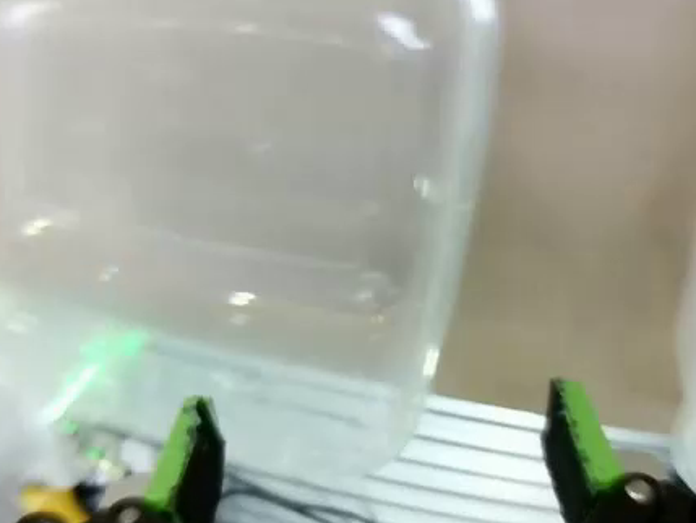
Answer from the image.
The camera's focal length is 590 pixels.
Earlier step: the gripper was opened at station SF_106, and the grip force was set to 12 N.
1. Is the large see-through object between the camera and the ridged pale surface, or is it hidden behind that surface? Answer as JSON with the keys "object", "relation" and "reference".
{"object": "large see-through object", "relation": "in front of", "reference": "ridged pale surface"}
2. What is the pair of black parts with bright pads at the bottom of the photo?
They are the fingers of the gripper.
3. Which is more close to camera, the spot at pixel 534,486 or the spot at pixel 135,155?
The spot at pixel 135,155
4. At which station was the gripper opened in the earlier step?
The gripper was opened at station SF_106.
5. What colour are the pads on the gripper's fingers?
Bright green
